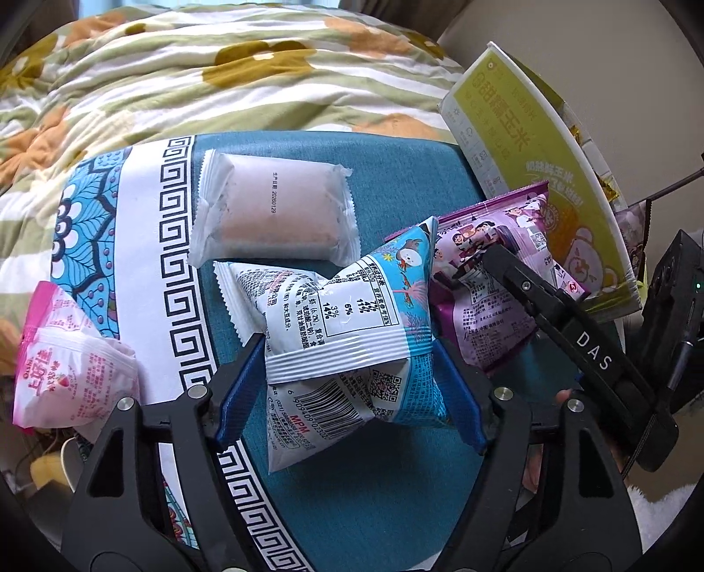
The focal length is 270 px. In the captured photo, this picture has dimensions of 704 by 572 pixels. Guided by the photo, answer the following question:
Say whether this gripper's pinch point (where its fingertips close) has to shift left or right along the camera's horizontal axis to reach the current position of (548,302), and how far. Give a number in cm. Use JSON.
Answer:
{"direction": "right", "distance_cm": 8.4}

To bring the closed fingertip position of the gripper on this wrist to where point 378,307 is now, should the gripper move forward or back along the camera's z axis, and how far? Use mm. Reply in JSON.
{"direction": "back", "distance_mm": 40}

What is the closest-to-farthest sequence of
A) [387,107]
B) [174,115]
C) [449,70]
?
[174,115]
[387,107]
[449,70]

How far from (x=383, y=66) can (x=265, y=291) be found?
769 mm

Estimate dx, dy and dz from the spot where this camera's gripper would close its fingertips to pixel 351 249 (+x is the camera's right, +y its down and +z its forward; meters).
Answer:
(0.000, -0.047, 0.037)

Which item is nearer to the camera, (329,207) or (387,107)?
(329,207)

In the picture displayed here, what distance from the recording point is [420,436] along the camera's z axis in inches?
6.35

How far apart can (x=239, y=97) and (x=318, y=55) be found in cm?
27.5

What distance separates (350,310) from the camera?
0.294 feet

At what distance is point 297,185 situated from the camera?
15.3cm

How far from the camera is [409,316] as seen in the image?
93mm

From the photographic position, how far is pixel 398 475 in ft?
0.478

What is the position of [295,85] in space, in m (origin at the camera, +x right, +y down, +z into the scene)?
(-0.110, -0.362, 0.438)

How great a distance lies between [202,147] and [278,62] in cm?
44.9

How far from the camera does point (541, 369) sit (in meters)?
0.223

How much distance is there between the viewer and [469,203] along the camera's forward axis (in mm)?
252

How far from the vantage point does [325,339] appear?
3.36 inches

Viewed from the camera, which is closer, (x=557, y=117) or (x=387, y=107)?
(x=557, y=117)

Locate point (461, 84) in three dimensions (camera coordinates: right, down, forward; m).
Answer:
(0.124, -0.208, 0.236)

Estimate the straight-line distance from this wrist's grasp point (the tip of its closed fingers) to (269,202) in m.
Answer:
0.085

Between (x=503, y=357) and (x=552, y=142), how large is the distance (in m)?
0.180

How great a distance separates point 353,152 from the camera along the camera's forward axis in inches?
8.65

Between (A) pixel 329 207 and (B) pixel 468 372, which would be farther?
(A) pixel 329 207

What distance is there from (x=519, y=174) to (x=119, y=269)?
329mm

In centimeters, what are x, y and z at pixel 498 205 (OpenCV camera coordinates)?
(9.7, -4.2, 15.8)

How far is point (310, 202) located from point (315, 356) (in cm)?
9.8

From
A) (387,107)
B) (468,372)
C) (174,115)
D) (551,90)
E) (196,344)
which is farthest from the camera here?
(387,107)
